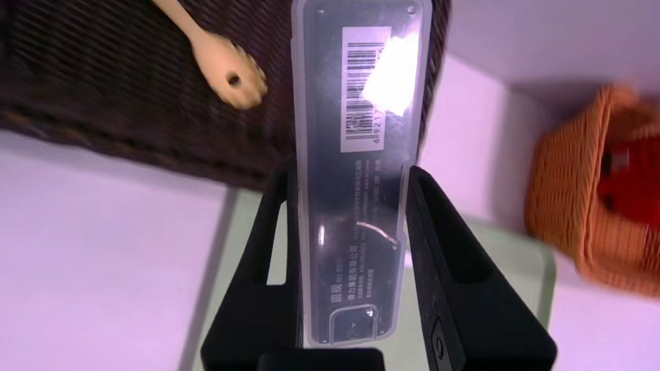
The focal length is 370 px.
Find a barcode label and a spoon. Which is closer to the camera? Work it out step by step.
Barcode label: pixel (363, 38), depth ≈ 11.8 cm
Spoon: pixel (233, 74), depth ≈ 27.2 cm
Comparison: 11.8 < 27.2
Closer to the camera: barcode label
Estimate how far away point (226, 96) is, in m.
0.275
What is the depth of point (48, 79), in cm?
23.9
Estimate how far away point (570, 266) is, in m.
0.465
